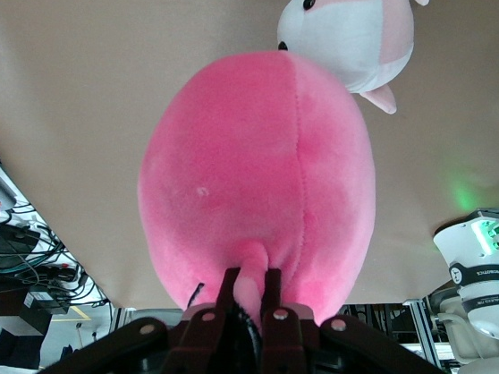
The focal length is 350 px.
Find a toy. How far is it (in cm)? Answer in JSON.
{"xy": [257, 176], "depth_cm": 18.0}
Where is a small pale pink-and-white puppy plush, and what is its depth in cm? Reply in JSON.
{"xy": [353, 25], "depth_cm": 24.7}
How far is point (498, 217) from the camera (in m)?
0.809
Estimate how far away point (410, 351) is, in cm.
9.7
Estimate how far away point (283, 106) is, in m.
0.195
